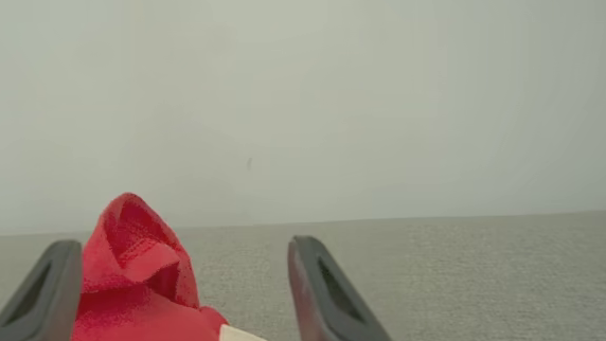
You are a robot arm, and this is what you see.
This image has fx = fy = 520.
the point at [526, 16] distance to camera - 555 mm
camera range to the point at [28, 243] - 446 mm
3D dist the point at [526, 16] to the point at [595, 286] - 315 mm
range to the point at [270, 59] - 583 mm
estimated depth of the point at [595, 286] - 325 mm
distance the point at [50, 0] to the point at [384, 103] - 391 mm
distance from camera to the point at [50, 0] - 577 mm
sensor-to-point at [439, 75] distance - 576 mm
